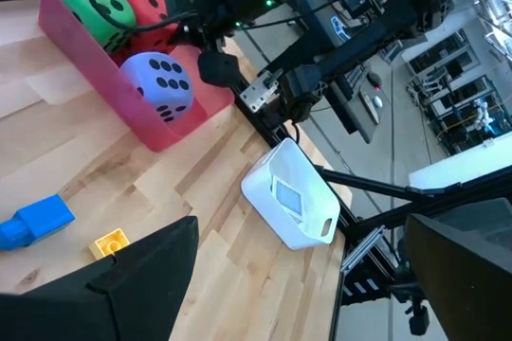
Estimate the camera's range to the small yellow block at (113, 242).
Answer: ~344mm.
To point the jaws dead-on at the small yellow block at (113, 242), how much should they move horizontally and vertically in the tool frame?
Answer: Left 195mm and down 135mm.
